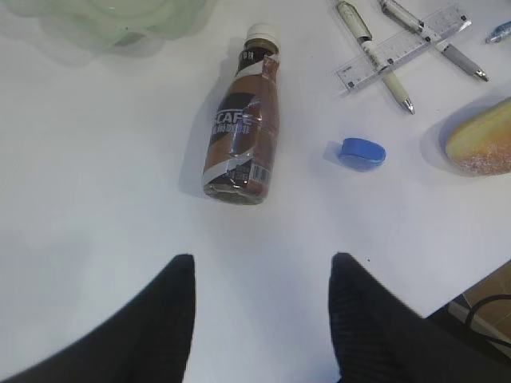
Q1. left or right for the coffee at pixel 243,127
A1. Left.

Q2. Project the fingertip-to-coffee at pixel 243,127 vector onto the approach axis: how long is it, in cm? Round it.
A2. 22 centimetres.

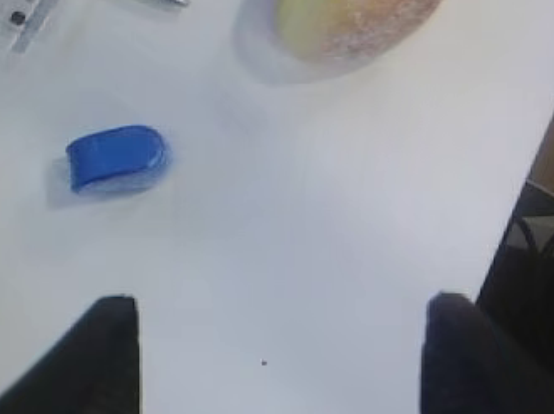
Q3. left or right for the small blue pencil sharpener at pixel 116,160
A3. Left.

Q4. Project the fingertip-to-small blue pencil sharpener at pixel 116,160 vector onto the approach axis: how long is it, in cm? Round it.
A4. 18 centimetres.

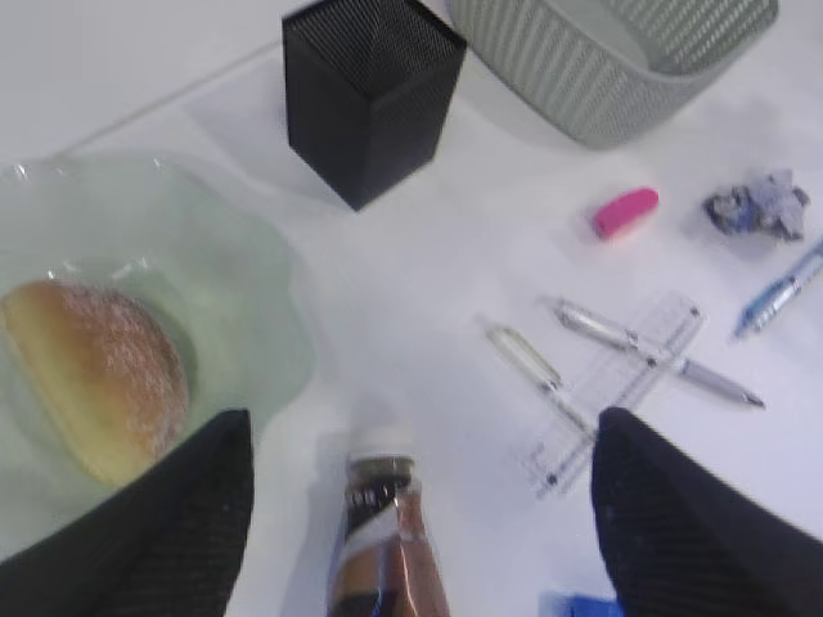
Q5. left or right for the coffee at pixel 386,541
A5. Left.

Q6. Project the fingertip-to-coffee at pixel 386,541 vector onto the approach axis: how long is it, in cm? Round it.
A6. 13 centimetres.

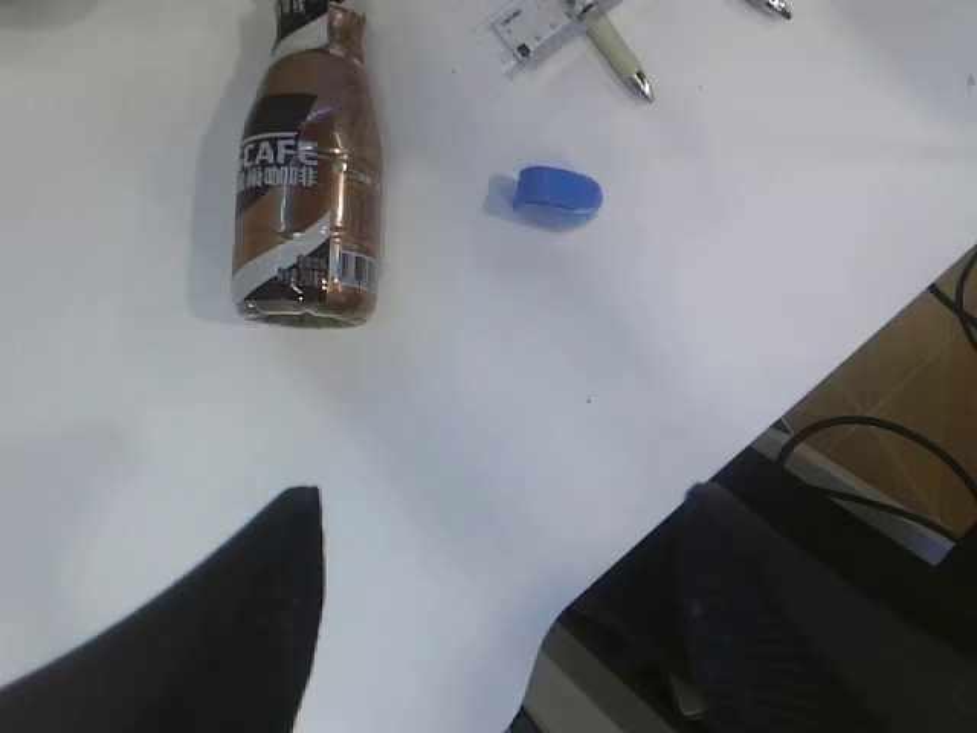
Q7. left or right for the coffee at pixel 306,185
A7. Left.

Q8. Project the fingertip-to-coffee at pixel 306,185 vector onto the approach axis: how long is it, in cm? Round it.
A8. 19 centimetres.

